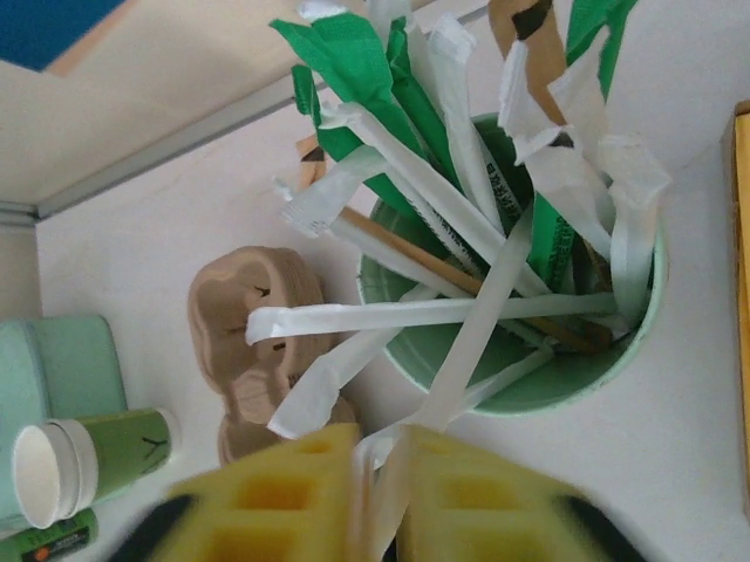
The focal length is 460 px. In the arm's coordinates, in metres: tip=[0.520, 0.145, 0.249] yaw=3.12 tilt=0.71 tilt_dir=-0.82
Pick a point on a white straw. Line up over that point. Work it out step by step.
White straw: pixel (482, 317)
Where the gripper would land: (508, 374)
Offset right in the picture: about 0.002 m
Offset up in the picture: about 0.024 m
Picture right, in the arm's axes = (cos(yaw), sin(yaw)) = (cos(3.12), sin(3.12)) = (-1.000, 0.022)
Picture up, in the arm's axes = (-sin(yaw), cos(yaw)) = (-0.022, -1.000)
Move = offset right * picture right + offset up * picture up = 0.002 * (-1.000, 0.022) + 0.024 * (-0.022, -1.000) = (-0.003, -0.024) m
New position = tip + move = (0.520, 0.145) + (-0.003, -0.024) = (0.517, 0.121) m
Distance to move = sqrt((-0.003)^2 + (-0.024)^2) = 0.024 m
Lined up before moving (within 0.02 m)? 0.024 >= 0.02, so no
